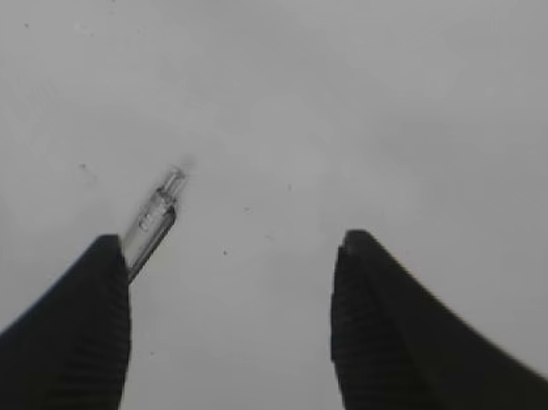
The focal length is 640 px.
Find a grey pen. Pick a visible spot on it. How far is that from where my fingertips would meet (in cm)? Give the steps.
Where the fingertips would meet: pixel (228, 251), depth ≈ 12.1 cm
Grey pen: pixel (155, 220), depth ≈ 30.2 cm
Ahead = object depth - fingertip depth = 30.2 - 12.1 = 18.1 cm
Right of the fingertips ≈ -3.6 cm
Down from the fingertips ≈ 2.4 cm
Distance = √(ahead² + right² + down²) = √(18.1² + (-3.6)² + 2.4²) = 18.6 cm
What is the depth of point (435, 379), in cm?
7.2
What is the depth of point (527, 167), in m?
0.32
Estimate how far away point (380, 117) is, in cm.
31.0
